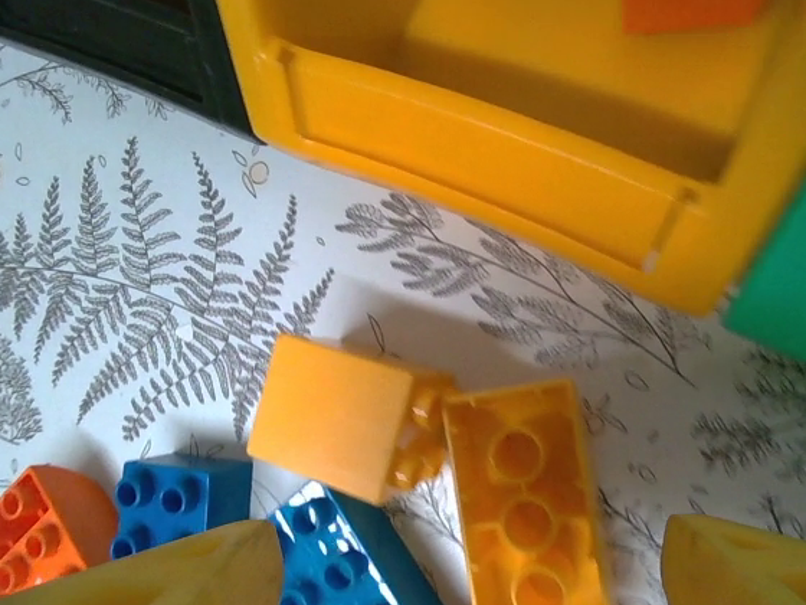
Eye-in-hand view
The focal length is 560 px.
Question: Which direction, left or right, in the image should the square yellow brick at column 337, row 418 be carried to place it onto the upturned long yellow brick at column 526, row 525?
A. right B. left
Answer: A.

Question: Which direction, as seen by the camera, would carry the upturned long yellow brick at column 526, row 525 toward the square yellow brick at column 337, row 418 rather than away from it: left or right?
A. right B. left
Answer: B.

